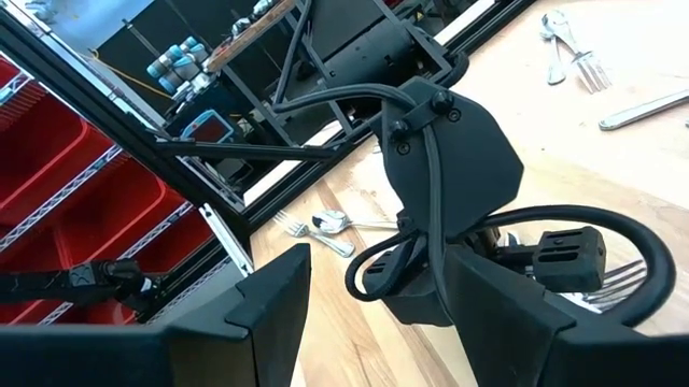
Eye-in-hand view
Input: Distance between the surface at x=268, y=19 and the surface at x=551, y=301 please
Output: 262.7 cm
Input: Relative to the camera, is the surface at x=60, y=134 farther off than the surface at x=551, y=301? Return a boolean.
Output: true
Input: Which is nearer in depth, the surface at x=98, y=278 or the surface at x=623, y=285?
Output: the surface at x=623, y=285
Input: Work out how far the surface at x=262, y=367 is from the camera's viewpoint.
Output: 6.3 cm
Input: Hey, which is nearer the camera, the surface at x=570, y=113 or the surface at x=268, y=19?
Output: the surface at x=570, y=113
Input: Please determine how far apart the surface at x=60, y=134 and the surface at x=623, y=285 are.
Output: 171.2 cm
